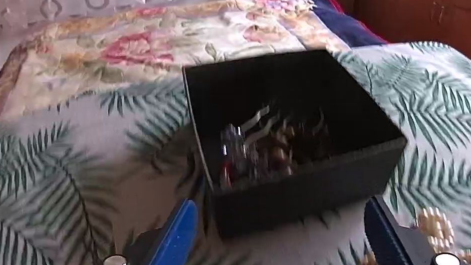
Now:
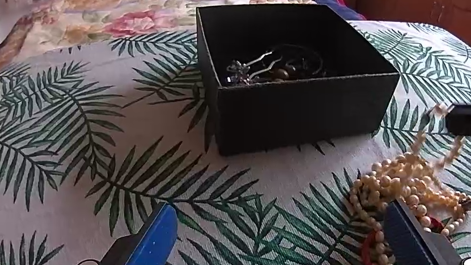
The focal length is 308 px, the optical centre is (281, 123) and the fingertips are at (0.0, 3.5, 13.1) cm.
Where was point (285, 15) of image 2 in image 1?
[280, 64]
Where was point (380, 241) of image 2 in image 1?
out of view
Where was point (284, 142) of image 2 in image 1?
[286, 219]
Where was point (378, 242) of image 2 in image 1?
out of view
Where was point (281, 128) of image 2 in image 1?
[282, 211]
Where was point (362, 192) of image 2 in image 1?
out of view
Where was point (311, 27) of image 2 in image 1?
[308, 74]
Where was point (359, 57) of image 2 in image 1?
[361, 115]
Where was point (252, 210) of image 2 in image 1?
out of view
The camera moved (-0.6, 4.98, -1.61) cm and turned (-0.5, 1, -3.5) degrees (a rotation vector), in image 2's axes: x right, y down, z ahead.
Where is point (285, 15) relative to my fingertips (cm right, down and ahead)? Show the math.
Match in image 1: (280, 64)
Lens distortion: too large to triangulate
Depth by eye ≈ 28.3 cm
Right of the camera ≈ 0.4 cm
Down from the camera ≈ -10.4 cm
From the fingertips = (right, down, depth) - fingertips = (0.4, -10.4, 28.3) - (0.0, 3.5, 13.1) = (0.4, -13.9, 15.2) cm
Would the fingertips close on that exact spot? no
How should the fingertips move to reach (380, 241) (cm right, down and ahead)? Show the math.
Match in image 1: out of view, so can't triangulate
Depth by eye ≈ 16.3 cm
Right of the camera ≈ 5.8 cm
Down from the camera ≈ 6.9 cm
From the fingertips = (right, down, depth) - fingertips = (5.8, 6.9, 16.3) - (0.0, 3.5, 13.1) = (5.8, 3.4, 3.2) cm
Would the fingertips close on that exact spot? no
